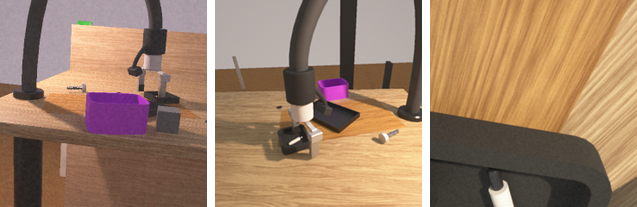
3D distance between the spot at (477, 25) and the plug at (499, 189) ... 2.7 inches
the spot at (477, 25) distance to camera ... 2.9 inches
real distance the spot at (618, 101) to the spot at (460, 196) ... 3.4 inches
